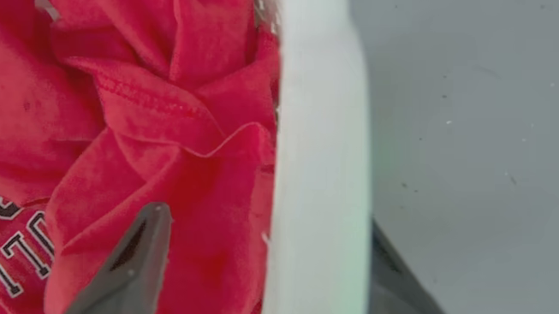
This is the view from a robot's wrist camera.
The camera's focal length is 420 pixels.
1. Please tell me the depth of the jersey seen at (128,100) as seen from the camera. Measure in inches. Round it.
7 inches
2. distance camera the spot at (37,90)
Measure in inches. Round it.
7 inches
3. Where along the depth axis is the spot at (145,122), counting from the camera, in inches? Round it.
7 inches
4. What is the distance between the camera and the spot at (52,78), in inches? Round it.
7 inches
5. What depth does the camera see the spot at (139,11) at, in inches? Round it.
7 inches
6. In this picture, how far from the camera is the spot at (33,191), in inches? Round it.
7 inches
